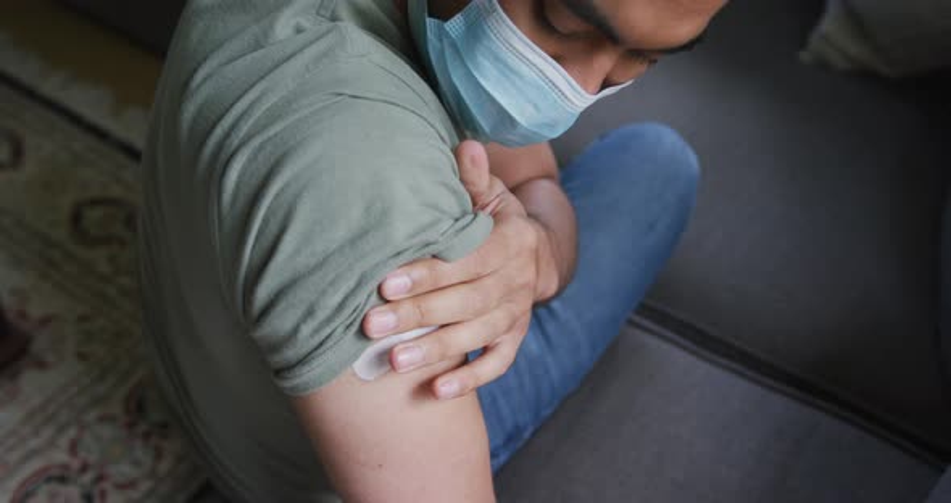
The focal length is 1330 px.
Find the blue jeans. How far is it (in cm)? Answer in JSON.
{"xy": [605, 276], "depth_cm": 113.2}
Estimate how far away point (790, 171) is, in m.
1.35
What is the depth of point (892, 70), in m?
1.43
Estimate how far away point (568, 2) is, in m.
0.81
